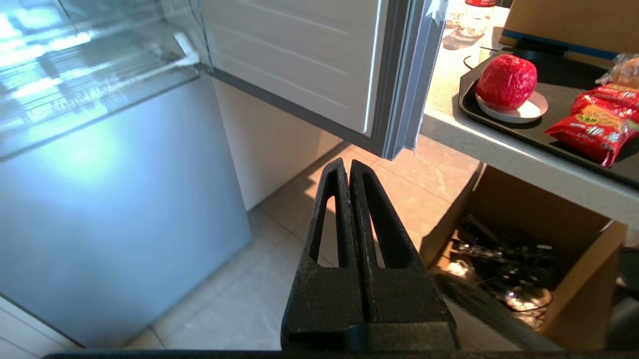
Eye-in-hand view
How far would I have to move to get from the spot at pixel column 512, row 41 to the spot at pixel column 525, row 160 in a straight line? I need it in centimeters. roughly 37.3 centimeters
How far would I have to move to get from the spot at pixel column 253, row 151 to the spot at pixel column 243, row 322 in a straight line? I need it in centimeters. roughly 60.5 centimeters
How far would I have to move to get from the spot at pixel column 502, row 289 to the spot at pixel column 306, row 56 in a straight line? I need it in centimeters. roughly 116.8 centimeters
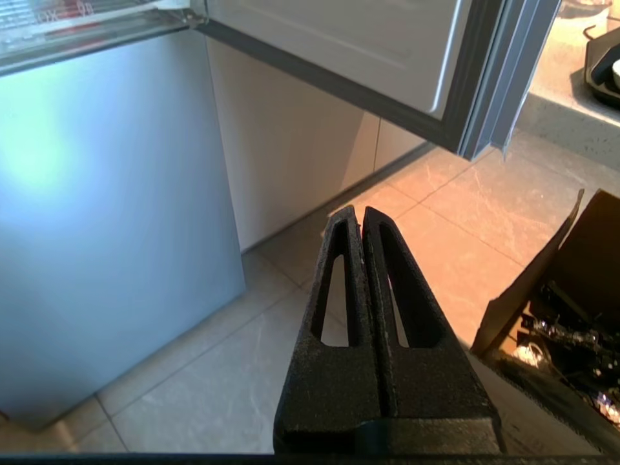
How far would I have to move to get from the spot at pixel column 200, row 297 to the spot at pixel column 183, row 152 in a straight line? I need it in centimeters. roughly 44.0 centimeters
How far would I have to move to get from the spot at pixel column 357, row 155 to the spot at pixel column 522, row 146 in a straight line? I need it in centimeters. roughly 92.0 centimeters
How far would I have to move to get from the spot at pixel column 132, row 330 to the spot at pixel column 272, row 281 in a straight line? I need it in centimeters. roughly 44.4 centimeters
